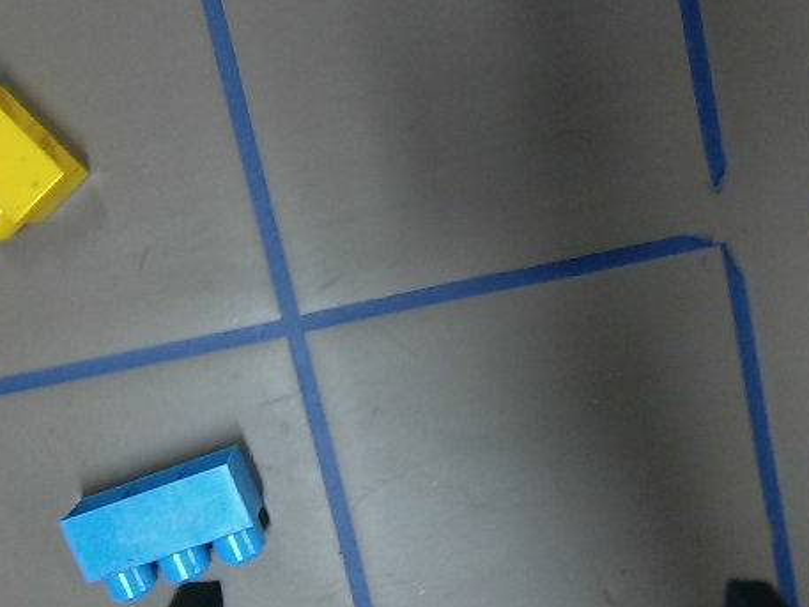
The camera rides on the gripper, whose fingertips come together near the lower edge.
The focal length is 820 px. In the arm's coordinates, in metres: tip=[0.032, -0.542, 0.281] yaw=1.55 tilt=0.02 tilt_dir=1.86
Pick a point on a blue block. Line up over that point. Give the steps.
Blue block: at (133, 531)
Spot straight below the gripper: (431, 349)
Offset right in the picture ≈ -0.158 m
Offset up in the picture ≈ -0.088 m
Picture right, in the arm's axes = (cos(yaw), sin(yaw)) = (cos(1.55), sin(1.55)) = (0.021, 1.000)
Picture up, in the arm's axes = (-sin(yaw), cos(yaw)) = (-1.000, 0.021)
Move = offset right × picture right + offset up × picture up = -0.158 × (0.021, 1.000) + (-0.088) × (-1.000, 0.021) = (0.085, -0.160) m
New position = tip + move = (0.032, -0.542) + (0.085, -0.160) = (0.117, -0.702) m
Length of the move = √(0.085² + (-0.160)²) = 0.181 m
Lined up before moving (within 0.02 m)? 0.181 ≥ 0.02, so no
